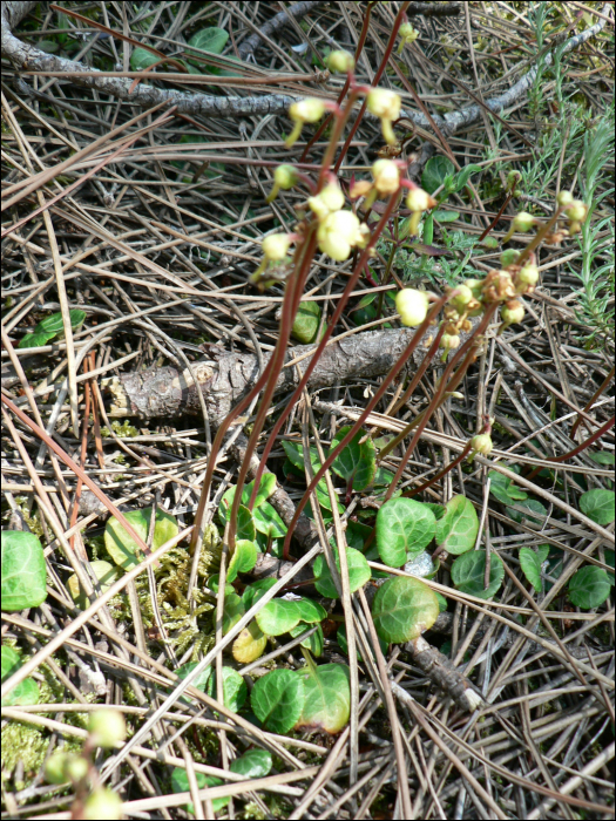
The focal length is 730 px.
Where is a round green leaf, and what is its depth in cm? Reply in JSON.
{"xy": [141, 528], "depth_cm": 31.1}
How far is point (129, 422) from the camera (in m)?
0.346
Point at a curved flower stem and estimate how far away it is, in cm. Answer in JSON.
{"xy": [322, 345], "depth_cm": 25.1}
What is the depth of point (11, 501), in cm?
29.9
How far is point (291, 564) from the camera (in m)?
0.324
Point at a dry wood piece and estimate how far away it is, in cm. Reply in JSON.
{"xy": [245, 371], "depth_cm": 34.4}
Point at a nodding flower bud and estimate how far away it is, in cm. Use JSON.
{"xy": [385, 110], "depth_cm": 20.2}
